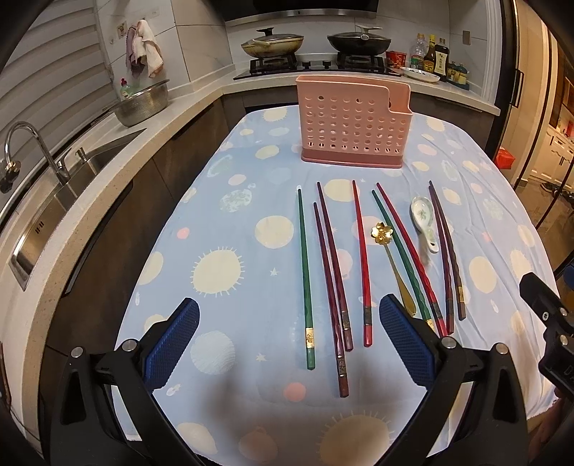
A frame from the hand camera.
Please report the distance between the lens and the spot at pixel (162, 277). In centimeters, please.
That's 25 cm.
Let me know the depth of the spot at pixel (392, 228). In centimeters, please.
Looks like 26 cm.
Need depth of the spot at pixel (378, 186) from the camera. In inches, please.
12 in from the camera.
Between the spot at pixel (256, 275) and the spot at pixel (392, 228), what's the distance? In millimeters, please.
The distance is about 178 mm.
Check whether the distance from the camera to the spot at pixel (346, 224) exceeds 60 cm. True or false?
false
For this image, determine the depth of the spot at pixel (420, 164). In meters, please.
0.35 m.
